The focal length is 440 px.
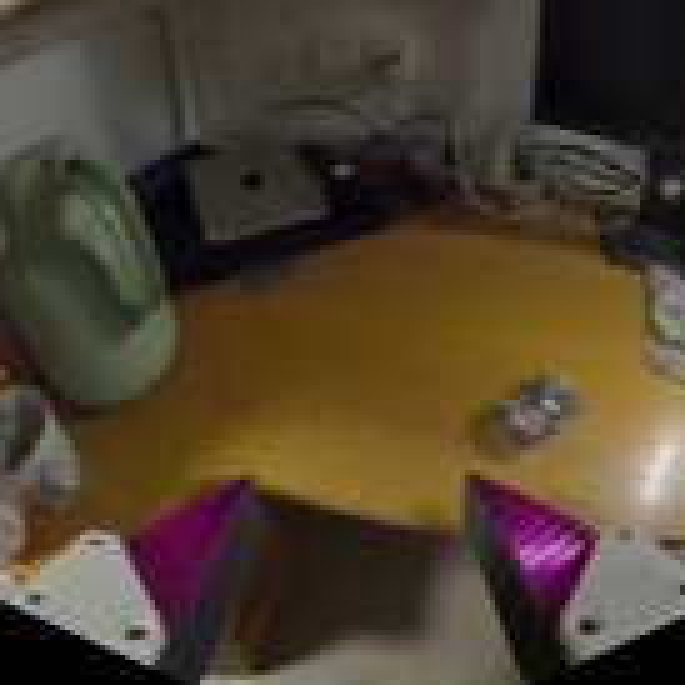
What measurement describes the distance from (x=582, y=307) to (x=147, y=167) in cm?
68.5

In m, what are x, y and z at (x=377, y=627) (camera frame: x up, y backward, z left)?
(-0.706, -0.909, -0.078)

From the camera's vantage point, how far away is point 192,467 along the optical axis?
37.9cm

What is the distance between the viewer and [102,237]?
308 mm

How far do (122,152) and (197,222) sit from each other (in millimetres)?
311

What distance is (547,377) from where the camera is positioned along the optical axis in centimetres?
39.0

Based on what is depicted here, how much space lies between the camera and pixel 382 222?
62.0 cm

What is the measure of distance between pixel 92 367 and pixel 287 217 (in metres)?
0.338

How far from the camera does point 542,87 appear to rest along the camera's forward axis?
44.1cm

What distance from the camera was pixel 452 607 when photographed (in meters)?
0.927

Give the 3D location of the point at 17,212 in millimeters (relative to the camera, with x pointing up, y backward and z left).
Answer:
(99, -265, 263)

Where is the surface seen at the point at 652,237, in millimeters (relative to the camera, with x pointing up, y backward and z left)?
(169, -581, -517)

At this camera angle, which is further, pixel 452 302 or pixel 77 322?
pixel 452 302

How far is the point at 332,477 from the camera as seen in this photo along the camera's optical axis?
368 mm

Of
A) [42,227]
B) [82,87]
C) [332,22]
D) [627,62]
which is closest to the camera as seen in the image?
[42,227]

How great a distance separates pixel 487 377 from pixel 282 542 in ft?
2.224

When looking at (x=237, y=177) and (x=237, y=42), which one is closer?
(x=237, y=177)

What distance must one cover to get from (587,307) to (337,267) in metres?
0.333

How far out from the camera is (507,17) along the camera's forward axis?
1.830ft

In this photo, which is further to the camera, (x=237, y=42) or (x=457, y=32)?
(x=237, y=42)

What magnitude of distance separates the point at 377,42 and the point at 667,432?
757mm

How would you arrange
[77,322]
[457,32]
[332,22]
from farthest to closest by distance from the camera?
1. [332,22]
2. [457,32]
3. [77,322]

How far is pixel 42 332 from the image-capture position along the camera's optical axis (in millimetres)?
319
